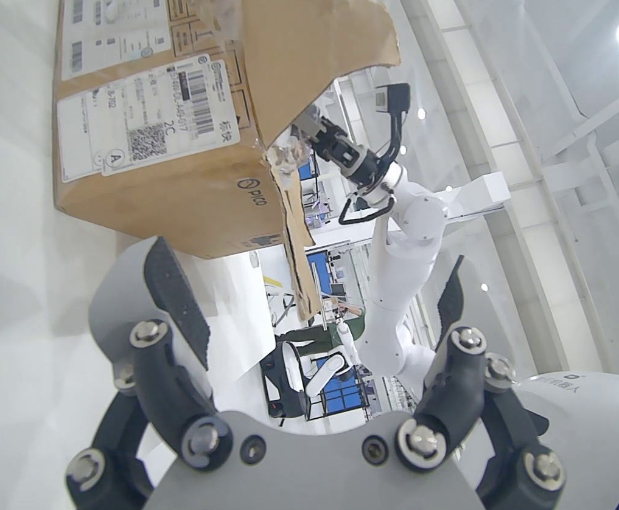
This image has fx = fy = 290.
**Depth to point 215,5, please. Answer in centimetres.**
Maybe 21.6 cm.

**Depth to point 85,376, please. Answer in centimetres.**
Maybe 20.5 cm.

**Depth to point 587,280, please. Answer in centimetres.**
Maybe 430.5 cm.

